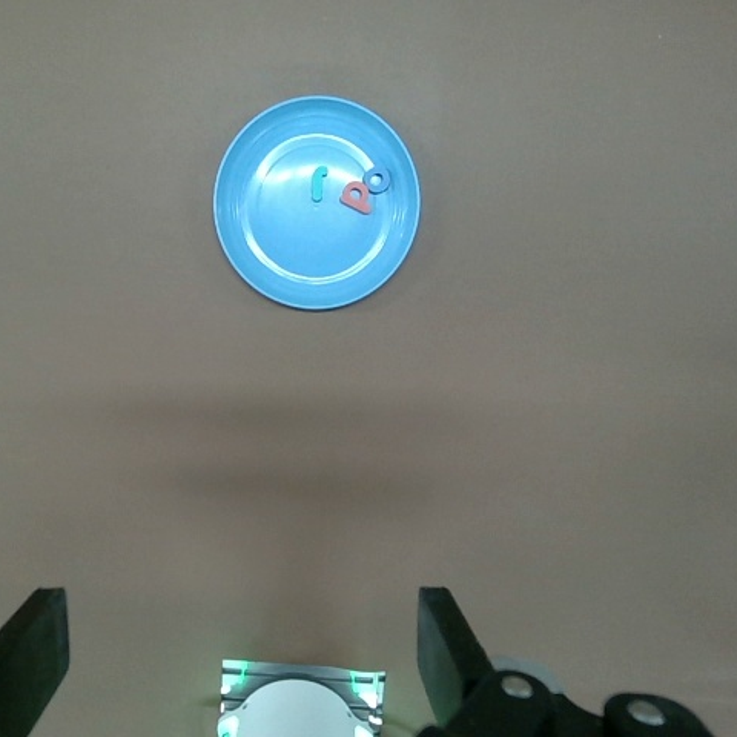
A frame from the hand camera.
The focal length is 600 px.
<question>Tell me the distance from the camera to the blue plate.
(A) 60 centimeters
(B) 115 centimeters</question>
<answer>A</answer>
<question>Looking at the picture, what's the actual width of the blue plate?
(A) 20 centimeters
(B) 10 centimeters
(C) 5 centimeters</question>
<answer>A</answer>
